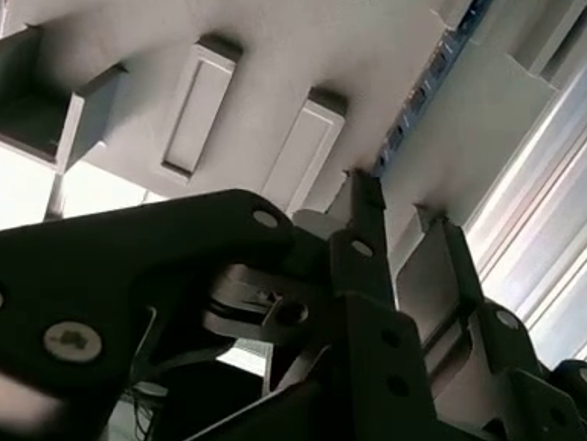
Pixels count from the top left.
Question: Depth of the bluish strip @ (436, 67) from the viewer, in centimeters?
Answer: 23.5 cm

Question: Depth order question: does pixel (348, 302) come after pixel (491, 180) going away from the camera? (yes/no)
Answer: no

Question: Please report the distance between the lens and pixel (90, 257). [centimeters]
Answer: 8.9 cm

Question: Has pixel (180, 20) got more than 50 cm of space between it and the camera? (yes/no)
Answer: no

Question: How far into the scene is pixel (348, 257), counting from the camera, in centimeters?
Answer: 11.6 cm

Question: Which sits closer to the camera, pixel (558, 423) or pixel (546, 110), in this frame?
Answer: pixel (558, 423)

